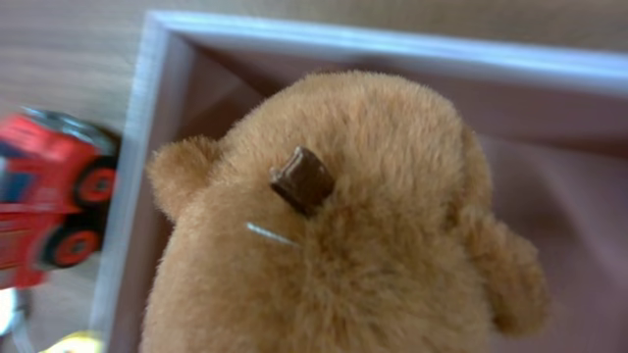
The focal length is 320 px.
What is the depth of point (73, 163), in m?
0.175
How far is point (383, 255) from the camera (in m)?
0.061
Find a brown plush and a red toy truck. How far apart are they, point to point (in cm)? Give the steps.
Brown plush: at (395, 273), depth ≈ 6.0 cm
Red toy truck: at (57, 158), depth ≈ 16.9 cm
Difference across the image ≈ 15.4 cm
Depth difference = 16.9 − 6.0 = 10.9 cm
Straight-line distance = √(difference across the image² + depth difference²) = √(15.4² + 10.9²) = 18.9 cm
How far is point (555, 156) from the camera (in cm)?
15.0
